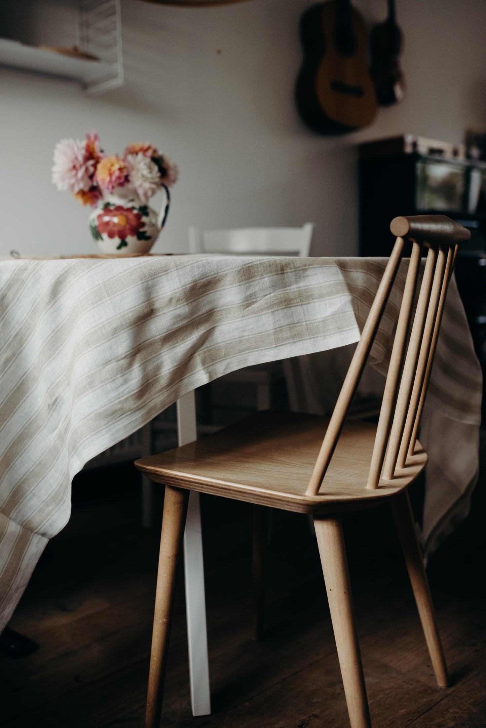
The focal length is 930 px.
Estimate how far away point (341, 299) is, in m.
1.51
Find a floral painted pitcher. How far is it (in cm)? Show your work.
Pixel: (127, 222)
Edge pixels: (89, 228), (167, 215)
Apparent span = √((167 − 89)² + (228 − 215)²) = 79 px
Physical span ≈ 16.3 cm
Depth = focal length × physical span / apparent span = 930 × 16.3 / 79 = 191.9 cm
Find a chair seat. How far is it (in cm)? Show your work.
Pixel: (282, 463)
Edge pixels: (138, 461), (422, 467)
Apparent span = √((422 − 138)² + (467 − 461)²) = 284 px
Physical span ≈ 46.3 cm
Depth = focal length × physical span / apparent span = 930 × 46.3 / 284 = 151.6 cm
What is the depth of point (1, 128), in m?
2.62
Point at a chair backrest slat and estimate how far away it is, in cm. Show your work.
Pixel: (417, 348)
Edge pixels: (367, 486), (439, 215)
Apparent span = √((439 − 367)² + (486 − 215)²) = 280 px
Physical span ≈ 43.8 cm
Depth = focal length × physical span / apparent span = 930 × 43.8 / 280 = 145.5 cm
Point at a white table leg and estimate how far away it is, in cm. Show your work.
Pixel: (194, 573)
Edge pixels: (186, 396), (201, 715)
Apparent span = √((201 − 186)² + (715 − 396)²) = 319 px
Physical span ≈ 54.6 cm
Depth = focal length × physical span / apparent span = 930 × 54.6 / 319 = 159.2 cm
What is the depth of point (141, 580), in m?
2.10
